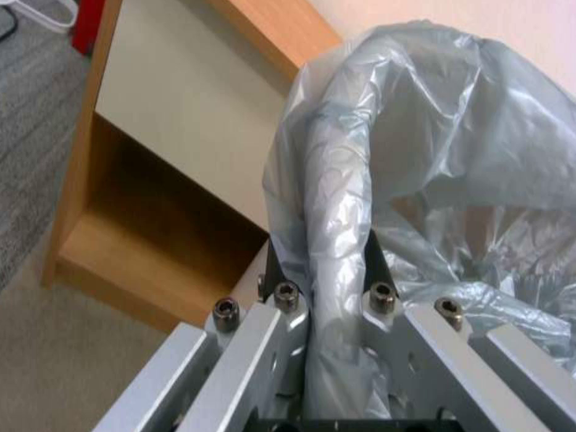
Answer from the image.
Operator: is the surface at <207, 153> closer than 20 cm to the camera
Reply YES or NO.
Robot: NO
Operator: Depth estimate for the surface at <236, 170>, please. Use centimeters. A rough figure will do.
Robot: 36 cm
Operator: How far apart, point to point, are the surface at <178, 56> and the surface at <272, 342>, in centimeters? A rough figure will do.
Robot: 28 cm
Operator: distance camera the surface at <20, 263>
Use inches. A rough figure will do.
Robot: 18 in
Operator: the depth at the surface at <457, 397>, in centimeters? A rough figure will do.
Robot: 6 cm
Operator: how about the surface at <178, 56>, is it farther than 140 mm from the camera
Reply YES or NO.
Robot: YES
